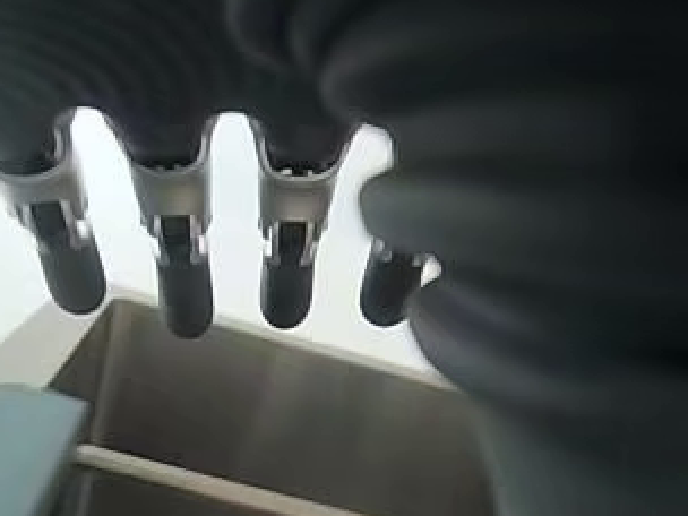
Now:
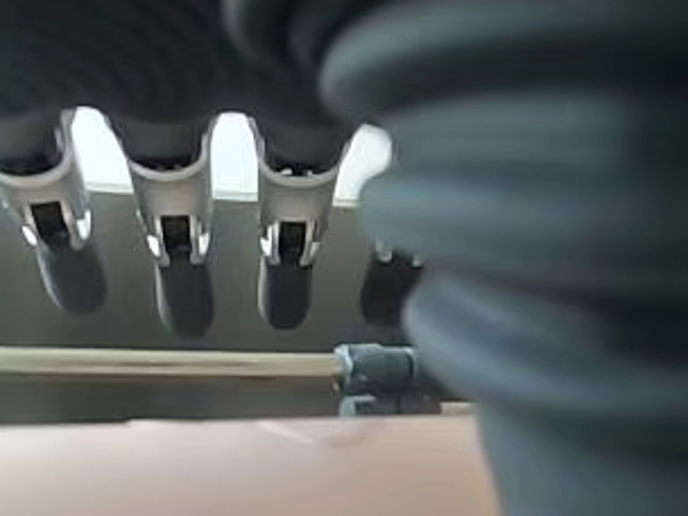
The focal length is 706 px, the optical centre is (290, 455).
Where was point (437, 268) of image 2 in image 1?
on the gripper
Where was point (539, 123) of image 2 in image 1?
on the gripper
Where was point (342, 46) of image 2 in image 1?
on the gripper
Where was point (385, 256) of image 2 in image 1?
on the gripper
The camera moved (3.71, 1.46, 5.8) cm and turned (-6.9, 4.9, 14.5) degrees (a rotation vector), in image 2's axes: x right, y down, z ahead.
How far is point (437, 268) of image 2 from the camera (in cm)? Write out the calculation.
In image 1: it moves with the camera, so can't triangulate
Depth by eye ~ 6.0 cm
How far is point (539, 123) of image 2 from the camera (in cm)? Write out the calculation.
In image 1: it moves with the camera, so can't triangulate
Depth by eye ~ 4.7 cm
